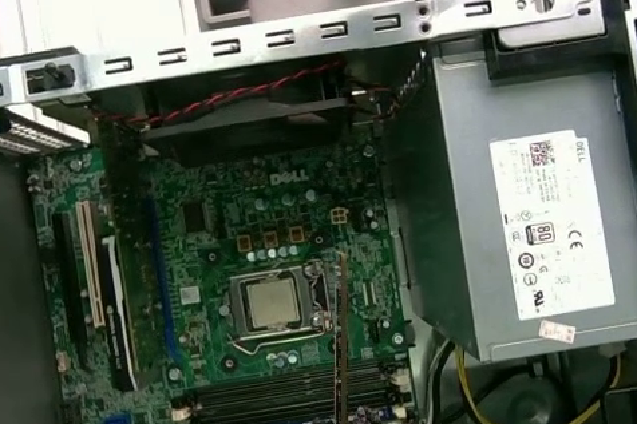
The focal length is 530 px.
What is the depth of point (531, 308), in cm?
22.7
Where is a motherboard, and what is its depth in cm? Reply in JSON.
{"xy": [192, 277], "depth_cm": 36.8}
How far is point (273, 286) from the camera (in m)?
0.363
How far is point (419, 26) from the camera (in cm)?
21.5
